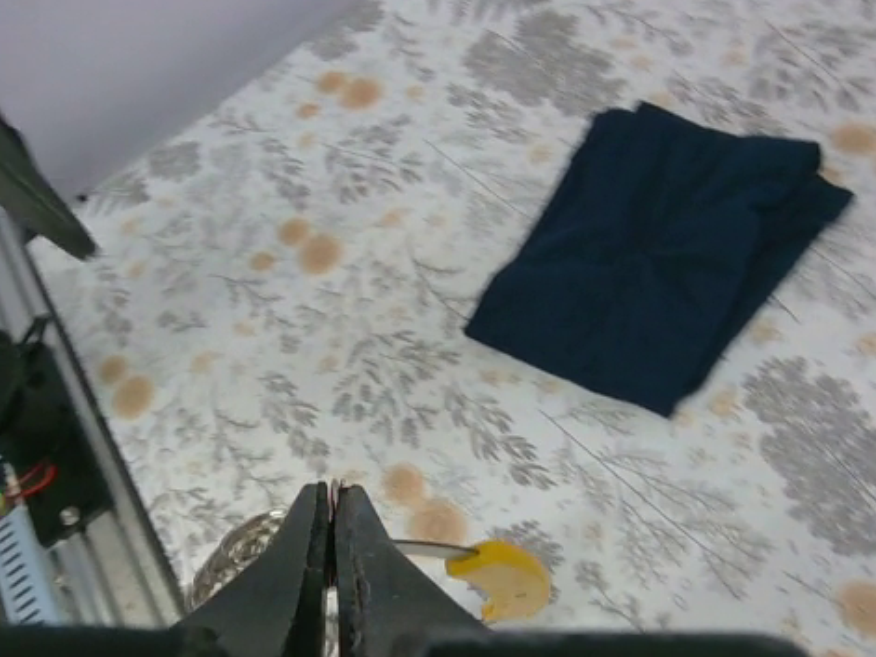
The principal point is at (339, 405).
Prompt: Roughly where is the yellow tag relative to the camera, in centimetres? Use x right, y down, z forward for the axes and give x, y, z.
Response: (11.4, 11.7, 45.4)

